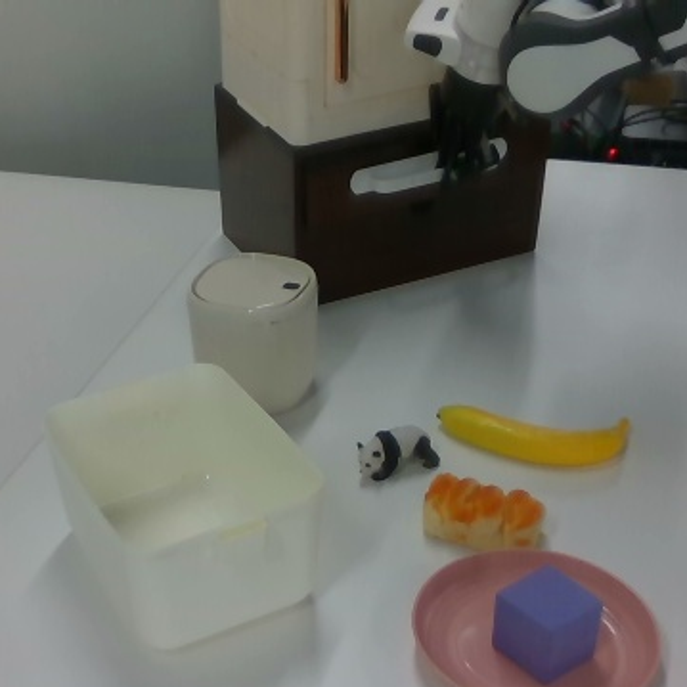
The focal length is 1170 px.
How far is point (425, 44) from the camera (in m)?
1.225
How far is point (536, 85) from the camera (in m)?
1.074
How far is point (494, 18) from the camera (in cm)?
115.4
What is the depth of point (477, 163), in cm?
129.9
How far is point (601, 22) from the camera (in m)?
1.023
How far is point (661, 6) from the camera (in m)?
0.984
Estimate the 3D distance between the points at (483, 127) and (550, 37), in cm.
23.0
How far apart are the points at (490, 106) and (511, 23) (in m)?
0.113
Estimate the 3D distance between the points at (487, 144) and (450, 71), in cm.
9.2
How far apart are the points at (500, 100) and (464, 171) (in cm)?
9.9
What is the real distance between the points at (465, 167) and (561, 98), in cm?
25.3
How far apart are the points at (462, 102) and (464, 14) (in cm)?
10.1
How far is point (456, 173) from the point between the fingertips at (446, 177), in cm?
3.8
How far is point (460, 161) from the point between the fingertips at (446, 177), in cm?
5.5
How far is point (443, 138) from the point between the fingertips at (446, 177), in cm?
5.6
